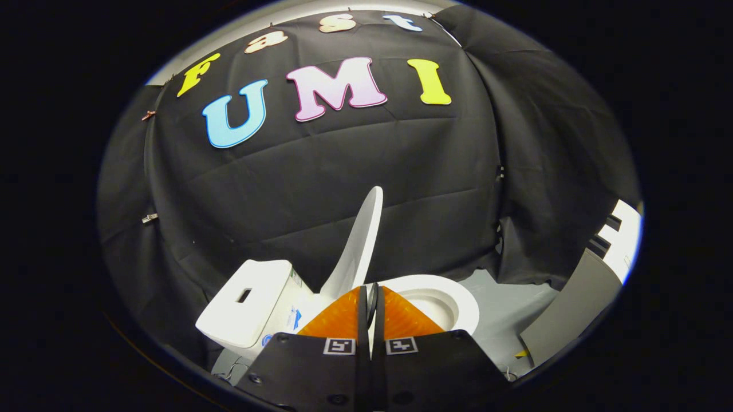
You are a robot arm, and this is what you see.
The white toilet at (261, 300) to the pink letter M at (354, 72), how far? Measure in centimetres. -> around 93.3 centimetres
